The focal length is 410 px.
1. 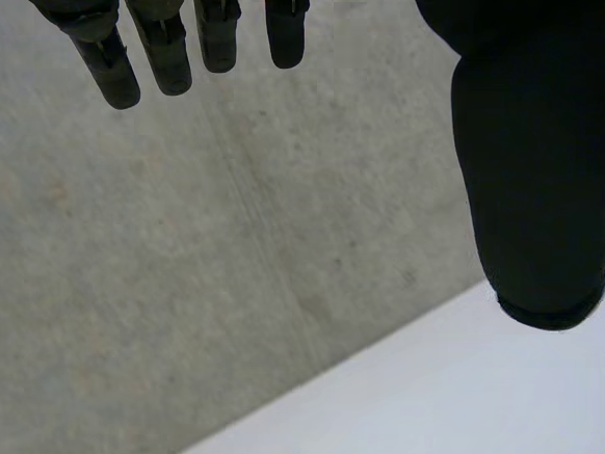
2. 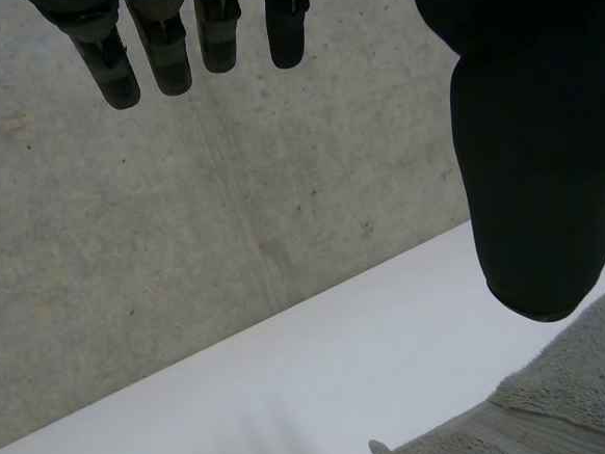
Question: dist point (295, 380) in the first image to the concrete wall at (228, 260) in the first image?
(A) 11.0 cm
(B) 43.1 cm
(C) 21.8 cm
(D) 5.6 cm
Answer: C

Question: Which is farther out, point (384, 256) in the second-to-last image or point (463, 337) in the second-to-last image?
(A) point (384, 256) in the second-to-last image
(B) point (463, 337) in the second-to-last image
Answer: A

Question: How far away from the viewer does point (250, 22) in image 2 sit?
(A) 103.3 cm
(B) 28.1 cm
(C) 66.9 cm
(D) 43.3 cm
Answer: C

